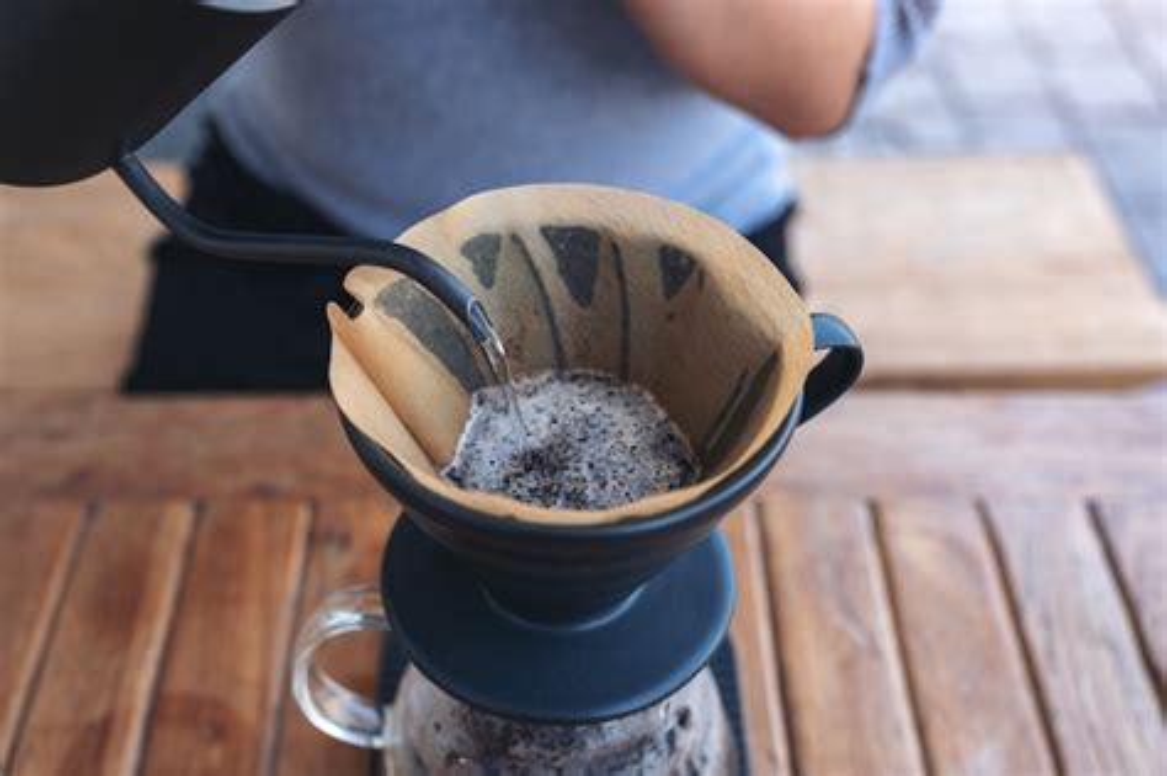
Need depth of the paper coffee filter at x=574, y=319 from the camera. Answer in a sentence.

In this image, the depth of the paper coffee filter at x=574, y=319 is roughly 21.1 inches.

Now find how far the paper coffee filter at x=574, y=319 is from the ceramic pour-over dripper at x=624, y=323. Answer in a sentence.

The distance from the ceramic pour-over dripper at x=624, y=323 to the paper coffee filter at x=574, y=319 is 0.5 inches.

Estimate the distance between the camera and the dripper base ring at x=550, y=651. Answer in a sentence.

The dripper base ring at x=550, y=651 appears at a camera distance of 20.5 inches.

